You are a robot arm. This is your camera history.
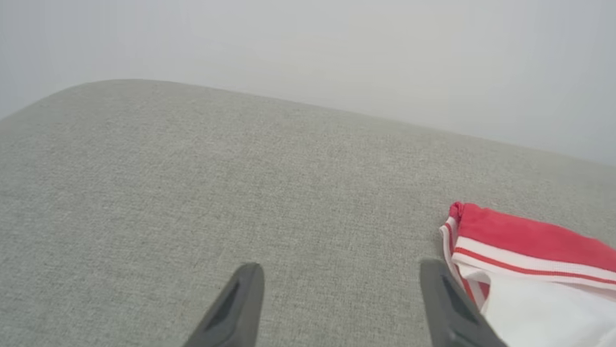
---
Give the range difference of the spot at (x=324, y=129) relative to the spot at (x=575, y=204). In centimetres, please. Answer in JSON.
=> {"estimate_cm": 9.1}
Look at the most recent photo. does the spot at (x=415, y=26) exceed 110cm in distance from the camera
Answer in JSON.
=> {"estimate": false}
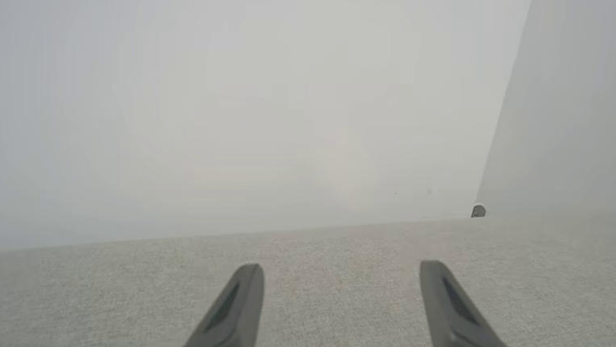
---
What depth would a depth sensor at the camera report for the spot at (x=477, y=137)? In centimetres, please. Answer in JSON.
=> {"estimate_cm": 65.8}
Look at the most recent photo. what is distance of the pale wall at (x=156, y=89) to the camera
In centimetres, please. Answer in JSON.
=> {"estimate_cm": 51.4}
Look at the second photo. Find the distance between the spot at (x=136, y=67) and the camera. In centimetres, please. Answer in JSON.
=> {"estimate_cm": 50.2}
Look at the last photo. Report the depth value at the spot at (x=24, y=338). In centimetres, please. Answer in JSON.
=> {"estimate_cm": 23.0}
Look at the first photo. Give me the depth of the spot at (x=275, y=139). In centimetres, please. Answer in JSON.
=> {"estimate_cm": 36.2}
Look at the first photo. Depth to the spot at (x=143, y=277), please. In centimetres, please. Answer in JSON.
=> {"estimate_cm": 21.9}
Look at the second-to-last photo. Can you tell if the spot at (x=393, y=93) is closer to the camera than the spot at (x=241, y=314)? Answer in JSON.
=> {"estimate": false}
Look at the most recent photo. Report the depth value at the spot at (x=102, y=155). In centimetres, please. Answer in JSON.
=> {"estimate_cm": 52.4}
